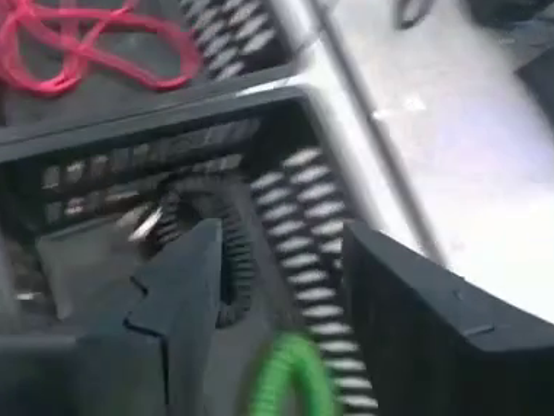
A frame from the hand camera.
For a straight-on approach to the green coil near (294, 367), shift the end effector one centimetre to the right and eight centimetres down.
The approach-axis offset between the TCP and the green coil near (294, 367) is four centimetres.
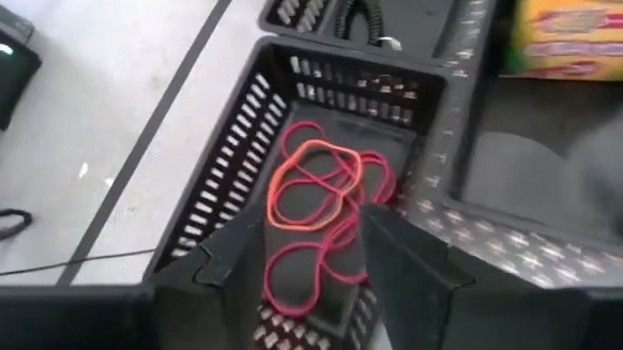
For a straight-on approach to the yellow Crayola box near (566, 41), shift the end effector thirteen centimetres to the right and five centimetres up.
The approach-axis offset between the TCP and the yellow Crayola box near (566, 41) is eight centimetres.
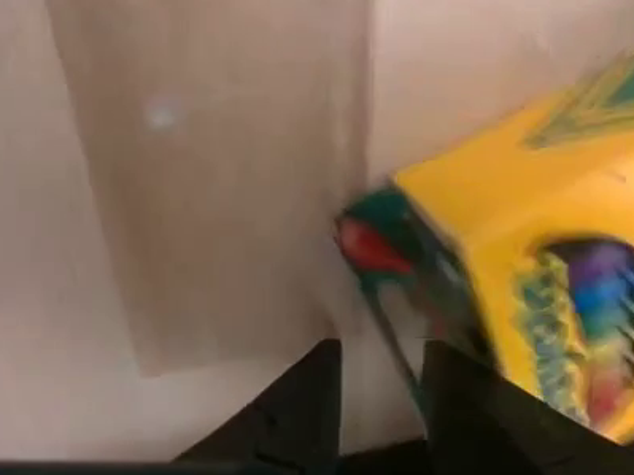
For a straight-on approach to the yellow-green card crayon box near (617, 245), shift the end effector three centimetres to the right and three centimetres up.
